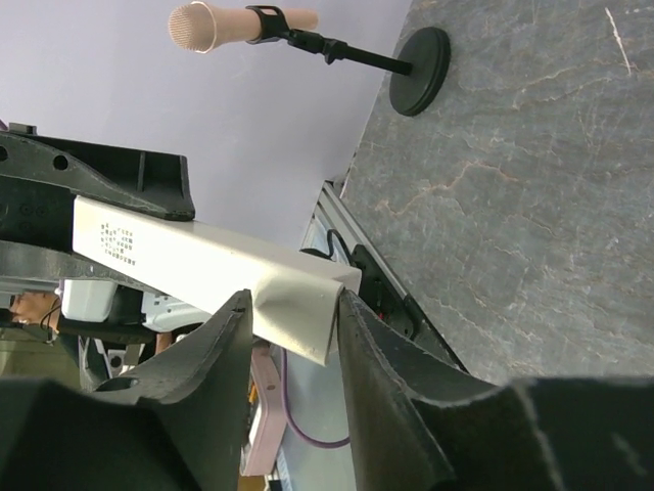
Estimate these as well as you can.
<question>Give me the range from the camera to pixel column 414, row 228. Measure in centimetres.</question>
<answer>57.2 cm.</answer>
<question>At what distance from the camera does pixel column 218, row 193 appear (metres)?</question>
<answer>0.804 m.</answer>
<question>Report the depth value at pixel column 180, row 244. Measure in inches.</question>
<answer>6.8 in.</answer>
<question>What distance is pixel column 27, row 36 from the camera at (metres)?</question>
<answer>0.595 m.</answer>
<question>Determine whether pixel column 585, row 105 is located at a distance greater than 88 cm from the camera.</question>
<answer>No.</answer>
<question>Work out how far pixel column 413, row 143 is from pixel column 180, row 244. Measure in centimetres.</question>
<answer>48.4 cm.</answer>
